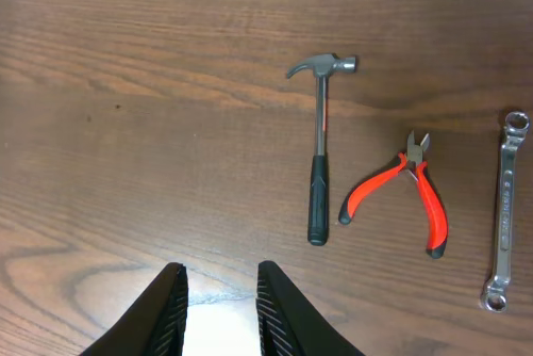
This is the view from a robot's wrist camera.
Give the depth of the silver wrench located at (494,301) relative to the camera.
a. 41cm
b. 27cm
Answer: b. 27cm
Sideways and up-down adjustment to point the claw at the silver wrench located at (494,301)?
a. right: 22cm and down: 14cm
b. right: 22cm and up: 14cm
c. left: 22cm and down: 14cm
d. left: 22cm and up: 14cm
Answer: a. right: 22cm and down: 14cm
